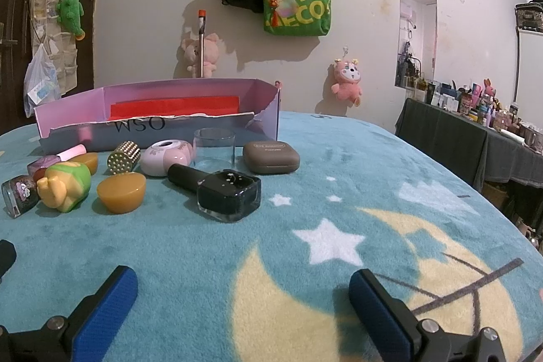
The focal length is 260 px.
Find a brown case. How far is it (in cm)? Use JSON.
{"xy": [271, 157], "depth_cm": 21.9}
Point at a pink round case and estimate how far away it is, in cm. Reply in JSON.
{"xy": [166, 157], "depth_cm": 20.4}
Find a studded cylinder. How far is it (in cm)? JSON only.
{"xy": [124, 157], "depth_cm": 21.0}
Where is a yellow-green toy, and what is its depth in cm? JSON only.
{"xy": [63, 184], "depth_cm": 14.9}
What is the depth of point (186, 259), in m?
0.128
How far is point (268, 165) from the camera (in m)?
0.218
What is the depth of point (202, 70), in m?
1.095
